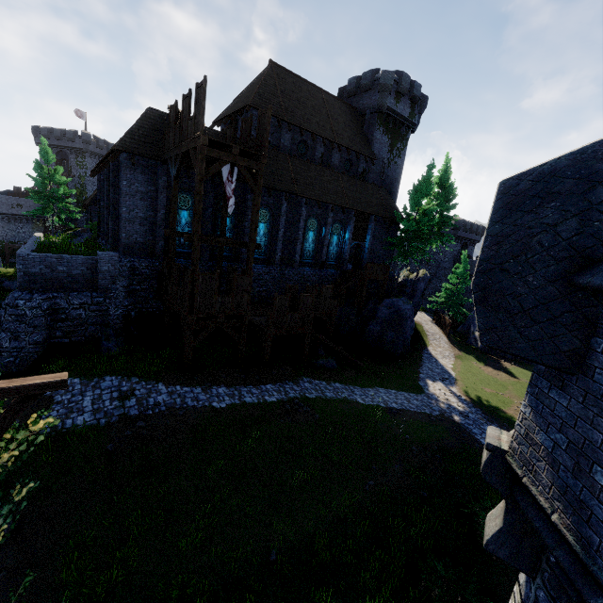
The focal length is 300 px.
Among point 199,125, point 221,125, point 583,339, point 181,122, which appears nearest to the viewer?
point 583,339

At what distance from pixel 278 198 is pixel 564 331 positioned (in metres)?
23.0

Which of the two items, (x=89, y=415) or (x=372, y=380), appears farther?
(x=372, y=380)

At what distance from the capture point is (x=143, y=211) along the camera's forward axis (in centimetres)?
1847

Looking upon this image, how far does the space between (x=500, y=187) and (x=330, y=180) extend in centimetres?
2628

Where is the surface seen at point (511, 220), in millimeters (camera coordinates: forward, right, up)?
(3152, 2192, 842)

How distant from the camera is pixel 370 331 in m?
30.6

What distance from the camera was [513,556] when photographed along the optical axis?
3.61 metres

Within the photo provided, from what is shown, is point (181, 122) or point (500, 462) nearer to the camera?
point (500, 462)

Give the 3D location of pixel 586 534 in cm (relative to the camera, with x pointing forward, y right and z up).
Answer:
(244, 231, -189)

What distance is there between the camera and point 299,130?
26.8m

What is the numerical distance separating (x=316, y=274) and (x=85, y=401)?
19.4 metres

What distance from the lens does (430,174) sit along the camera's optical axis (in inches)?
1144

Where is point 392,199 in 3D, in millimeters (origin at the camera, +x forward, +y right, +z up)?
(33562, 10121, 11380)

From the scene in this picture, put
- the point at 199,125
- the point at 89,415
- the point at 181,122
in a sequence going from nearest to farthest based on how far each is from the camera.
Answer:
the point at 89,415 → the point at 199,125 → the point at 181,122

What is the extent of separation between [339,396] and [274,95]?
2465cm

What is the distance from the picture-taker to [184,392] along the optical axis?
13.8 meters

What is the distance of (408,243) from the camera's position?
3039 centimetres

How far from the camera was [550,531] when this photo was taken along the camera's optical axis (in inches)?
116

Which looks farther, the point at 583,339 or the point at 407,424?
the point at 407,424

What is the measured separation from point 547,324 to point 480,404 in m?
24.7

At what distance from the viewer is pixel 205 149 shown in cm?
1313

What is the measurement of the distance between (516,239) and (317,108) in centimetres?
3137
